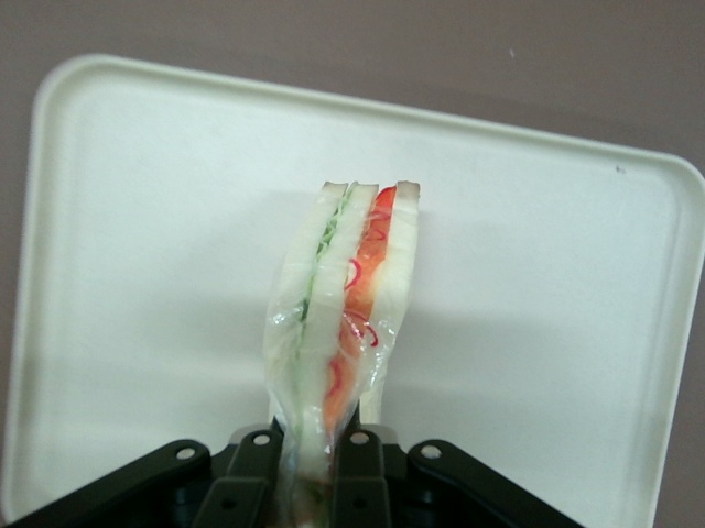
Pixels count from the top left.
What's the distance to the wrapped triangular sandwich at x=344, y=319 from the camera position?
Roughly 12.8 cm
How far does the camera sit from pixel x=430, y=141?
Roughly 24.1 cm
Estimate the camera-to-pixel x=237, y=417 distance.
Roughly 24.3 cm
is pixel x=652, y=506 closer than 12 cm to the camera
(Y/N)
N
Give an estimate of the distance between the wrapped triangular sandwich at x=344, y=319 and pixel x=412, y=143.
Roughly 14.5 cm
